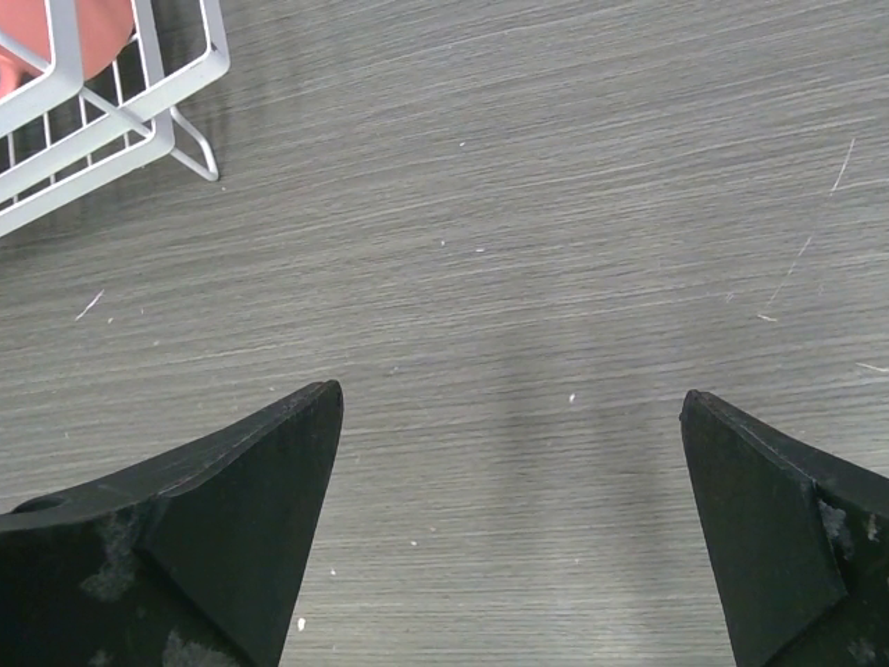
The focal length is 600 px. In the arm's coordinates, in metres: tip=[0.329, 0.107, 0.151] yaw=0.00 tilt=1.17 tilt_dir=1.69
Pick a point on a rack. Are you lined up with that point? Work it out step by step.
Rack: at (75, 149)
Where the gripper would land if lowered straight down: (592, 450)
Offset right in the image ~ -0.255 m
Offset up in the image ~ 0.152 m
Image right, in the arm's axes = (cos(yaw), sin(yaw)) = (cos(0.00), sin(0.00)) = (1.000, 0.000)
Image up, in the arm's axes = (-sin(yaw), cos(yaw)) = (0.000, 1.000)
Move = offset right * image right + offset up * image up = -0.255 * (1.000, 0.000) + 0.152 * (0.000, 1.000) = (-0.255, 0.152) m
Target = tip + move = (0.329, 0.107) + (-0.255, 0.152) = (0.074, 0.259) m
Length of the move = sqrt((-0.255)**2 + 0.152**2) = 0.297 m
Lined up (within 0.02 m)? 0.297 >= 0.02, so no
